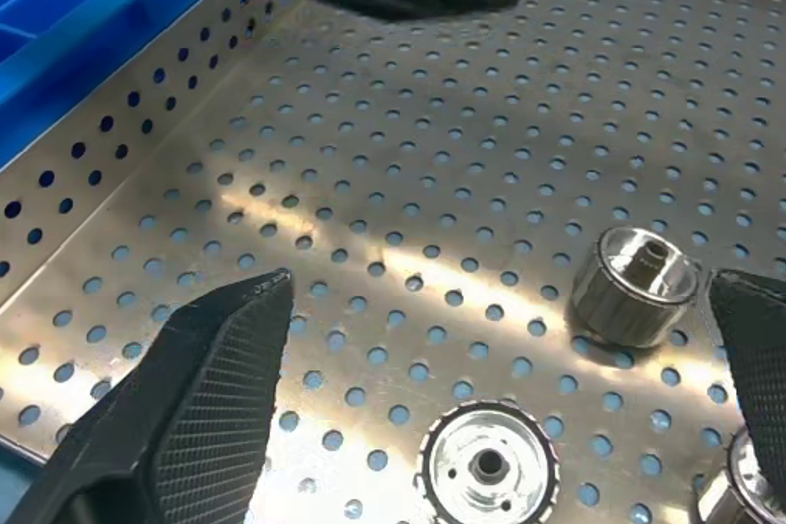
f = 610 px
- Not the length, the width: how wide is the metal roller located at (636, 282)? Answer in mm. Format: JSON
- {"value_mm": 35}
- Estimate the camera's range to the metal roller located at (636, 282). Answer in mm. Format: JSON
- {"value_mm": 202}
